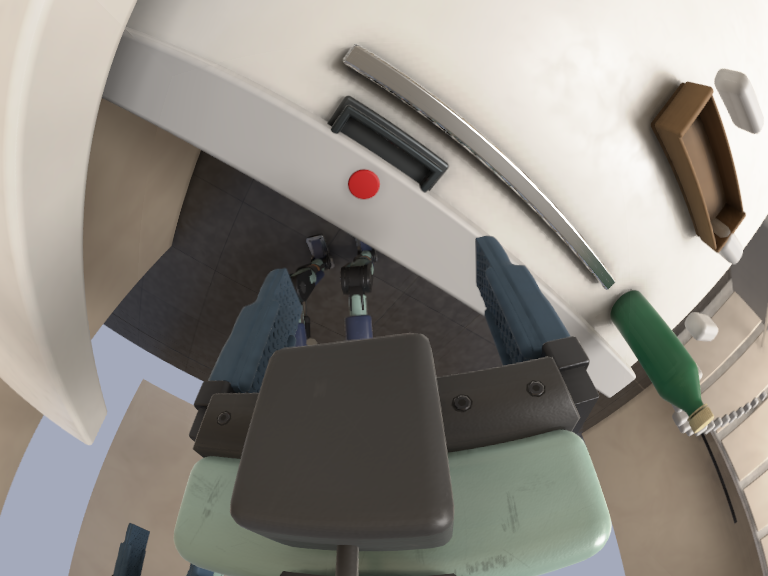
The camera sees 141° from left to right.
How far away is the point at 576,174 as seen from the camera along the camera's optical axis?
21.7 centimetres

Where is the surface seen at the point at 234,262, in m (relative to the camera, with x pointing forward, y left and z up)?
(1.306, 0.677, 0.116)

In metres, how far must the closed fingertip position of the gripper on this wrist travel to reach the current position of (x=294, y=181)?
0.103

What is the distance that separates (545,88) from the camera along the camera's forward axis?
0.583ft

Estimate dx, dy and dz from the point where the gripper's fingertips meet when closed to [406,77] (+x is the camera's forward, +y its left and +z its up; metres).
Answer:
(0.009, -0.015, 0.127)

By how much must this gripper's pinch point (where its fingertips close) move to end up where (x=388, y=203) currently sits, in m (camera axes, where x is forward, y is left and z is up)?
(0.058, -0.004, 0.053)

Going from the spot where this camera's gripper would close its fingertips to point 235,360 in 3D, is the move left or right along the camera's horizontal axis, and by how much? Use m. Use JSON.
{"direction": "left", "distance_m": 0.053}

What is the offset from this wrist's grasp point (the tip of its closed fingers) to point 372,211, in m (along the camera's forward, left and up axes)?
(0.061, 0.008, 0.048)

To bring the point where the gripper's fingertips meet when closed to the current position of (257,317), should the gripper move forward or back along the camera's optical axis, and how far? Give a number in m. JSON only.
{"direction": "back", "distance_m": 0.035}

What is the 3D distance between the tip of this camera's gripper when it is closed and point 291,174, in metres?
0.105

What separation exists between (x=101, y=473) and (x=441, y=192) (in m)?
2.535

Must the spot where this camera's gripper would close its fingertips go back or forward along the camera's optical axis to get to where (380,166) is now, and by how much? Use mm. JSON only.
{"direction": "forward", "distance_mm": 42}

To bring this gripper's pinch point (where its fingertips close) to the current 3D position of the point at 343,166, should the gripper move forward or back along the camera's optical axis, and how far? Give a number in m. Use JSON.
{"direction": "forward", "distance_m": 0.041}

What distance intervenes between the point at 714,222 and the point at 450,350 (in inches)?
59.12

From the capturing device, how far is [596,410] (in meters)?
2.259

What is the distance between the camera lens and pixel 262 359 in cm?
11.4

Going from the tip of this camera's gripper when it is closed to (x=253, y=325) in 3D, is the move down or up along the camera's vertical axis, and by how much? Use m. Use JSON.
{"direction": "down", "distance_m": 0.022}

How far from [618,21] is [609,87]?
63 millimetres

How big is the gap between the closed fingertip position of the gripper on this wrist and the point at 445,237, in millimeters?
93

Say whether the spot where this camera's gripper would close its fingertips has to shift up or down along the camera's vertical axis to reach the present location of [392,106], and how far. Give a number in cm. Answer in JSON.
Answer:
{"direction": "up", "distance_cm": 11.9}
